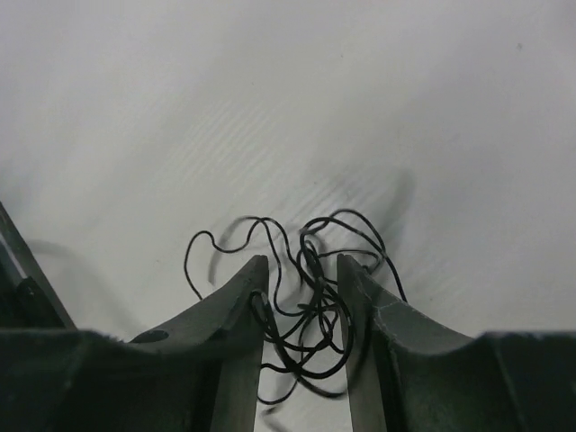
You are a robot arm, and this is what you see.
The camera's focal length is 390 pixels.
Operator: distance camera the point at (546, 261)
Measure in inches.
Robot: 6.1 inches
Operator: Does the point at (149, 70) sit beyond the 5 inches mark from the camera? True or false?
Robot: true
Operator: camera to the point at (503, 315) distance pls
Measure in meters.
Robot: 0.159 meters
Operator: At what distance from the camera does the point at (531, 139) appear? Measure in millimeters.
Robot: 163 millimeters
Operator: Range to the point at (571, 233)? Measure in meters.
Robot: 0.154 meters
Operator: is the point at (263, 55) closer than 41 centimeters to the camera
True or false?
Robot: true
